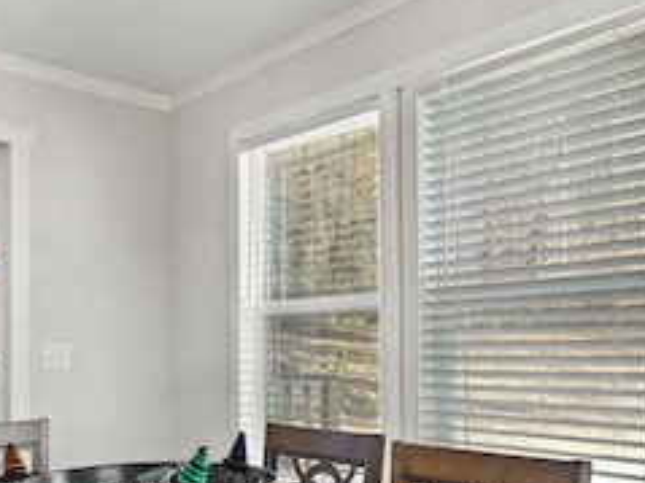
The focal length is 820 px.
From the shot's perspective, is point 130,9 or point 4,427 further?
point 130,9

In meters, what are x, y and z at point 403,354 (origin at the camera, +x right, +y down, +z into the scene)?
(0.29, 0.40, 2.82)

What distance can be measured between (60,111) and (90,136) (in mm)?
164

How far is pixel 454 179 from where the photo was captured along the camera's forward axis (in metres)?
2.77

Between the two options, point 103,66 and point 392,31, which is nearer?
point 392,31

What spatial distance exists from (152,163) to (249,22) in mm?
1096

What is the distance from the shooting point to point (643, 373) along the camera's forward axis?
83.9 inches

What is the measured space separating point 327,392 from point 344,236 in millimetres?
623

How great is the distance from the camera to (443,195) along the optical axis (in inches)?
110

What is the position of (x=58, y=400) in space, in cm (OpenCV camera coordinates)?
(-118, 73, 373)

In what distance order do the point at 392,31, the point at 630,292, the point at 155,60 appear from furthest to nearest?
the point at 155,60 → the point at 392,31 → the point at 630,292

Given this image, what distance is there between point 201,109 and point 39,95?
70 cm

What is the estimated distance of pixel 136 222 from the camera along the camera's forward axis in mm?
4100

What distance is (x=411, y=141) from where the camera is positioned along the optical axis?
2.90 metres

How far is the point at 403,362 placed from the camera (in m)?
2.82

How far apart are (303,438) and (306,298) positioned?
1.25 m

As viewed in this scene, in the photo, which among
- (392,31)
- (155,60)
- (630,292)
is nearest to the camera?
(630,292)

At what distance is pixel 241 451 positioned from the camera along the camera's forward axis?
1.53m

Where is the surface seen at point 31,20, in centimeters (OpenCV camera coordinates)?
(-109, -81, 340)

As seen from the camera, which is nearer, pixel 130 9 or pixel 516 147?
pixel 516 147

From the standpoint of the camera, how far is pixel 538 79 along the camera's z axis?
2.54 m

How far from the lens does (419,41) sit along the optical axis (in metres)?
2.93

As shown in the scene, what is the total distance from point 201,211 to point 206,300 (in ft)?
1.40
